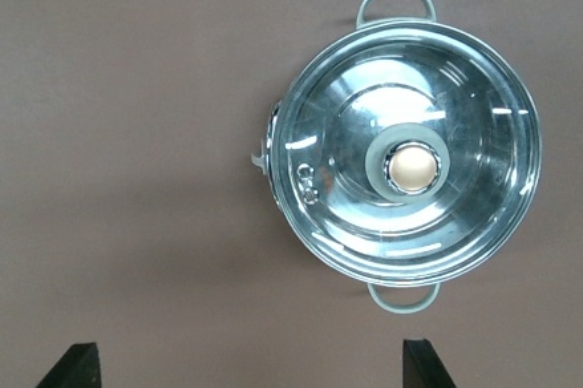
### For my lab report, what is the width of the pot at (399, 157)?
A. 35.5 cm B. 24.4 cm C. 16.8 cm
B

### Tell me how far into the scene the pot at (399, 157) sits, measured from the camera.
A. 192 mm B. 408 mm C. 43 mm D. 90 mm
B

